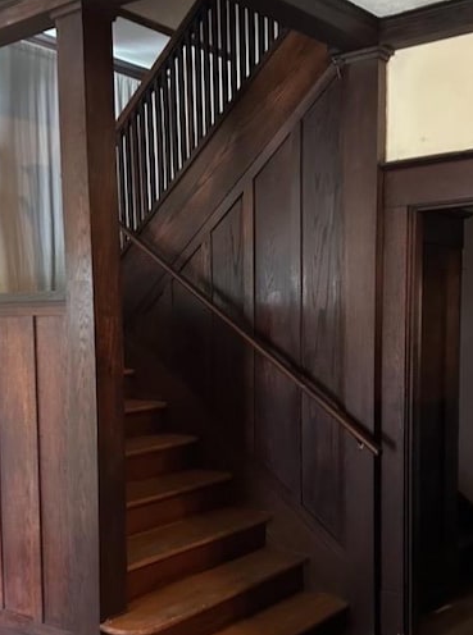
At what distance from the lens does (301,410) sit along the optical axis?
3.85 meters

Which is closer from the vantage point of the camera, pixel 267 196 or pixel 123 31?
pixel 267 196

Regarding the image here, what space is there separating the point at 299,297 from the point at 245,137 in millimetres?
862

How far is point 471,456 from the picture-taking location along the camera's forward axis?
202 inches

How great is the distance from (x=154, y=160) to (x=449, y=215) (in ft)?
5.42

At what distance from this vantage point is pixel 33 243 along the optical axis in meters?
4.97

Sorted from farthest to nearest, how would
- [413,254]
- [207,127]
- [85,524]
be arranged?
1. [207,127]
2. [413,254]
3. [85,524]

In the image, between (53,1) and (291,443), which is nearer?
(53,1)

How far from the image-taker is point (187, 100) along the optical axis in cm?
446

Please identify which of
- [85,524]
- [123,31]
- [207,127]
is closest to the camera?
[85,524]

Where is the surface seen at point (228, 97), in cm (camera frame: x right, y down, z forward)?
(-4, -111, 422)

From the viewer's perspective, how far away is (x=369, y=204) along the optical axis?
3592 mm

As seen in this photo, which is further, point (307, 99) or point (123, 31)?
point (123, 31)

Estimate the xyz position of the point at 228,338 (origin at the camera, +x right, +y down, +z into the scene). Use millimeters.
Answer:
(-39, 111, 4103)

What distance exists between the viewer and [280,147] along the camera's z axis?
3943mm

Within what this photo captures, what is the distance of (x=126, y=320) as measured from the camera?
4557mm

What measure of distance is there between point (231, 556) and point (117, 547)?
0.83 metres

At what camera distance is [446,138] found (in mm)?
3413

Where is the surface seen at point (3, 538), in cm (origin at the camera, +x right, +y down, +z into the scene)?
(-101, 95, 338)

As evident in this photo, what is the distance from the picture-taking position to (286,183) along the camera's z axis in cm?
392

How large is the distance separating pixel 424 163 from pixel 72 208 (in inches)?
58.6

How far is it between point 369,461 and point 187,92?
2.22m

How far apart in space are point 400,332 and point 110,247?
1.34 m
